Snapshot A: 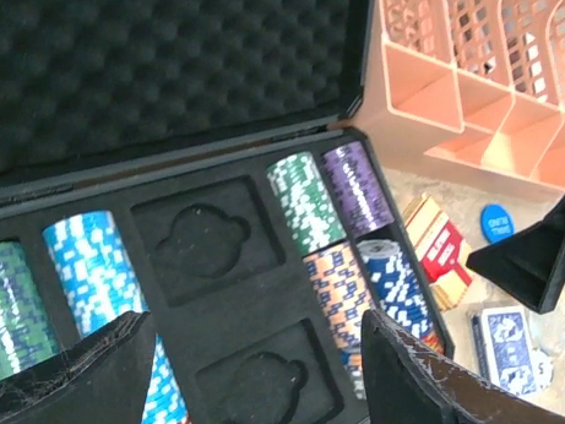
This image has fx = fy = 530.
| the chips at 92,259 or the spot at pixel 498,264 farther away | the spot at pixel 498,264 |
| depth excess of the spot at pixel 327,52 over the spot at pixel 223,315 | 3.4 inches |
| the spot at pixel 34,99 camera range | 11.5 inches |
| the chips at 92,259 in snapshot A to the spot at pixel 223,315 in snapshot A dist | 3.5 inches |
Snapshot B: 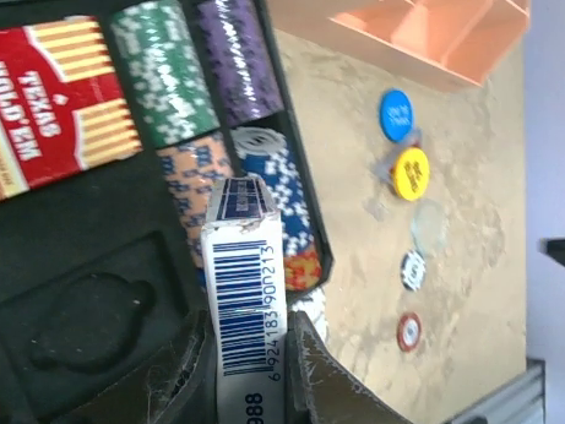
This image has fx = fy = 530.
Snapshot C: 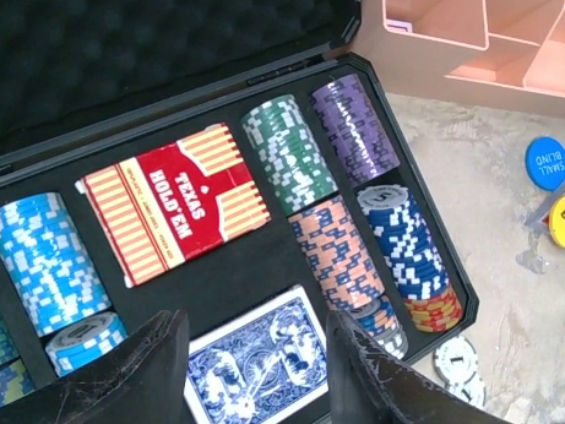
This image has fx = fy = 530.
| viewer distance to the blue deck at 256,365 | 11.8 inches |
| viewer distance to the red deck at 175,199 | 11.7 inches |
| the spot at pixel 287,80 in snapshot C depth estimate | 13.6 inches |
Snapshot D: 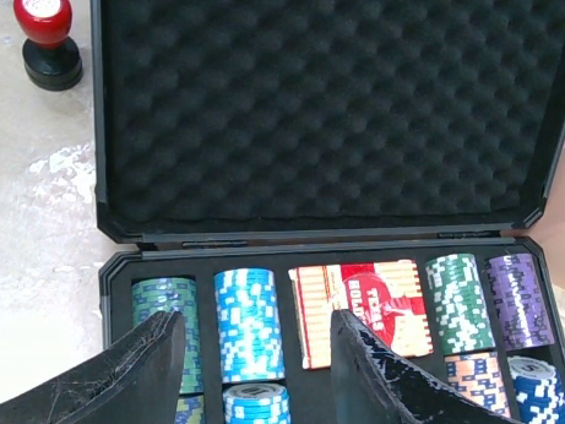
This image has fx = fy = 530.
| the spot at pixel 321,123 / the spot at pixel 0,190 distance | 9.0 inches |
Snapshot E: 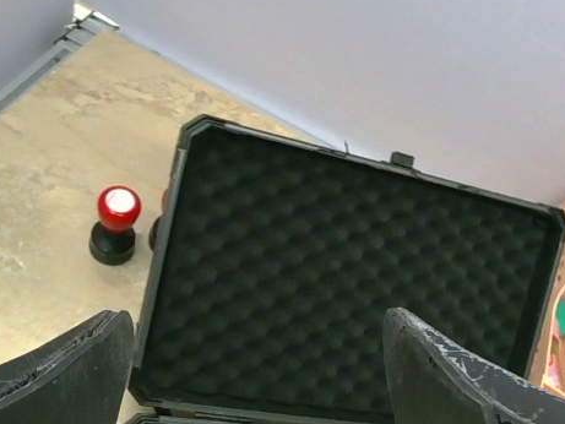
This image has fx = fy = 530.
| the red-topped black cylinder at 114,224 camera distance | 17.2 inches |
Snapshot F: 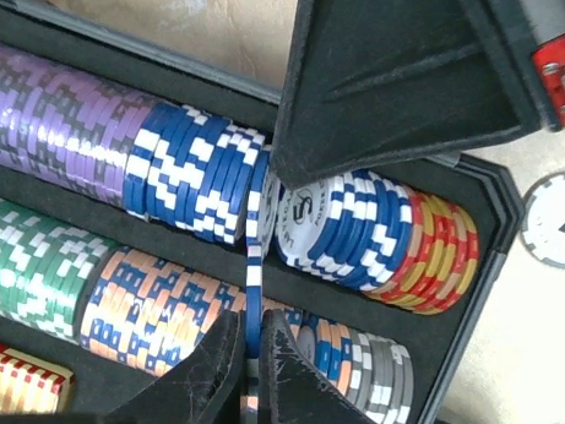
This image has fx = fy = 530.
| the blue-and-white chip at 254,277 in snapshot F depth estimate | 4.9 inches |
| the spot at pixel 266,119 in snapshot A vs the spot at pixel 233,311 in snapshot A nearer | the spot at pixel 233,311 in snapshot A |
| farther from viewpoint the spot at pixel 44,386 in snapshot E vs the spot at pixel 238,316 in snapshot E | the spot at pixel 238,316 in snapshot E |
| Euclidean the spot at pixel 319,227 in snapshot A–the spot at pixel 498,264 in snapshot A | 5.6 inches |
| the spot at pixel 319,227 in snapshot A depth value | 14.5 inches |
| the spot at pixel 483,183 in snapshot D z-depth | 16.1 inches |
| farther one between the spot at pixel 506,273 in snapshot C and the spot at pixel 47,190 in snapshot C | the spot at pixel 506,273 in snapshot C |
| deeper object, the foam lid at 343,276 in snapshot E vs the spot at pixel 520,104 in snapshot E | the spot at pixel 520,104 in snapshot E |
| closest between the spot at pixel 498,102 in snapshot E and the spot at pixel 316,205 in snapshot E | the spot at pixel 316,205 in snapshot E |
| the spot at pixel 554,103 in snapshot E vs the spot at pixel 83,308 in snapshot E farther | the spot at pixel 554,103 in snapshot E |
